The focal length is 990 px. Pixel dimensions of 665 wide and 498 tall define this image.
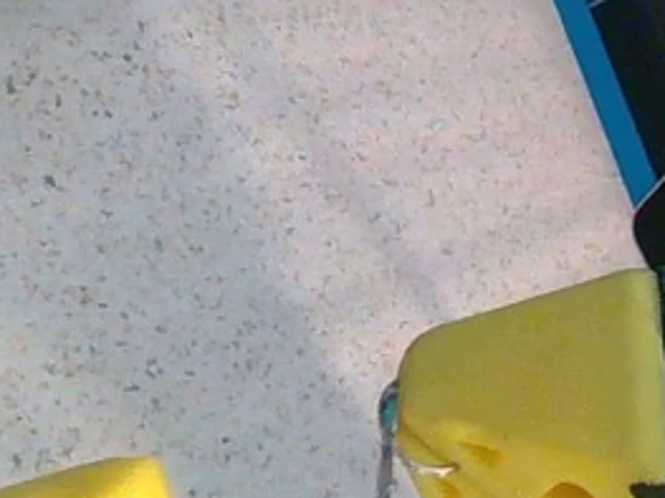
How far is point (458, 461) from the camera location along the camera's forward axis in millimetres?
139

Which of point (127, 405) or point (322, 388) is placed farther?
point (322, 388)

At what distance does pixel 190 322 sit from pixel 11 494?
0.824 feet

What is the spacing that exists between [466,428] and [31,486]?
0.064 meters

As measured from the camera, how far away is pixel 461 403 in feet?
0.454

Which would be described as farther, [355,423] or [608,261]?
[608,261]

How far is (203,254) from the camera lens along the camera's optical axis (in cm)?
34.9

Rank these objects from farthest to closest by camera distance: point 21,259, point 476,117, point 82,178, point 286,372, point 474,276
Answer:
point 476,117 > point 474,276 > point 286,372 > point 82,178 > point 21,259

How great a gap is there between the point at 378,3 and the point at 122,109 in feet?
0.565

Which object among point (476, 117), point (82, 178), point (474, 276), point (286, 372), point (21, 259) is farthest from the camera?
point (476, 117)

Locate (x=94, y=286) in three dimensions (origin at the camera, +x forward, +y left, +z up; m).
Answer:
(0.316, 0.072, -0.011)

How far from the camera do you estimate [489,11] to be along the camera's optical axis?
544 millimetres

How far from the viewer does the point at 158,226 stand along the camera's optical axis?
0.338m

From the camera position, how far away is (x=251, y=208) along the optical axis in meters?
0.372

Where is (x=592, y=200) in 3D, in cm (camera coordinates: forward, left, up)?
(56.6, -15.3, 2.8)

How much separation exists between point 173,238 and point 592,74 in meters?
0.387

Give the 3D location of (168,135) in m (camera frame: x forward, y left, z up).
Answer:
(0.353, 0.057, 0.041)

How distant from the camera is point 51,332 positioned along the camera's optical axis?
302 millimetres

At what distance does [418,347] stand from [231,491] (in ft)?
0.653

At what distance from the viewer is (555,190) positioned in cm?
53.8

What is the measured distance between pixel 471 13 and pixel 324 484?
282mm

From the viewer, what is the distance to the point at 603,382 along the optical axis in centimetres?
13.1

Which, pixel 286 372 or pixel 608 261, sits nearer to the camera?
pixel 286 372
